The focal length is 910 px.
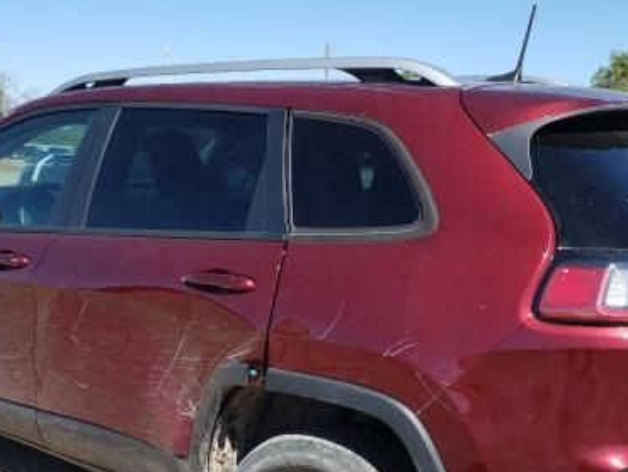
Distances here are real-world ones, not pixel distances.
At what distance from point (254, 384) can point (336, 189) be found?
64 cm

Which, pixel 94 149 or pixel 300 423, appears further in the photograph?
pixel 94 149

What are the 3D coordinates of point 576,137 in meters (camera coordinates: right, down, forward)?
(0.75, -0.28, 2.64)

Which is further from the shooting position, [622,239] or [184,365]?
[184,365]

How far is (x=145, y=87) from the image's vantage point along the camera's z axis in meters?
3.47

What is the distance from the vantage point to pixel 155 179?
10.8 feet

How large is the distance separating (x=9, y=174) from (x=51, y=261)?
3.04 ft

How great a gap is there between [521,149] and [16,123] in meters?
2.29

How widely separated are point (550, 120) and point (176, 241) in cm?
128

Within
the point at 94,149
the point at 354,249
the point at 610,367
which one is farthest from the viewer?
the point at 94,149

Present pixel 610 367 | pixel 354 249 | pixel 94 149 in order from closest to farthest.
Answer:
pixel 610 367 < pixel 354 249 < pixel 94 149

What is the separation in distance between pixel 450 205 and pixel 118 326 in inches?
50.8

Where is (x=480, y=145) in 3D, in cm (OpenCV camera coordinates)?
(46, -25, 255)

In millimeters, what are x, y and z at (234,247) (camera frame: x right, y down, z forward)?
(-255, 39, 2906)

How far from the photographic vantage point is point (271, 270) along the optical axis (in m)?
2.78

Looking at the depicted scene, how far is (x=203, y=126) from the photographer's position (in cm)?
323

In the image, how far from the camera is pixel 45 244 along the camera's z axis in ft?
11.4

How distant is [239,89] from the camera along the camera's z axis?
317 cm

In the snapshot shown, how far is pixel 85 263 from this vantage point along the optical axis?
3.28m

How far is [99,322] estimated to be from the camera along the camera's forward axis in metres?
3.20

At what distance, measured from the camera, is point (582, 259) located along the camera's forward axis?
7.51 feet

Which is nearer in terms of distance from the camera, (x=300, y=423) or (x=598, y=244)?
(x=598, y=244)

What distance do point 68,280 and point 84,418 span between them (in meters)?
0.51
